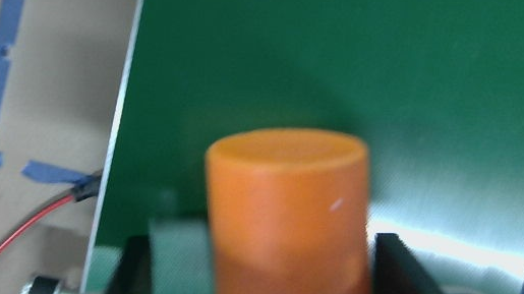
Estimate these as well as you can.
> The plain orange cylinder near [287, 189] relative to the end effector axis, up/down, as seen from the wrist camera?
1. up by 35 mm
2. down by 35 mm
1
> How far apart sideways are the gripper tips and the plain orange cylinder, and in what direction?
Right by 4 mm.
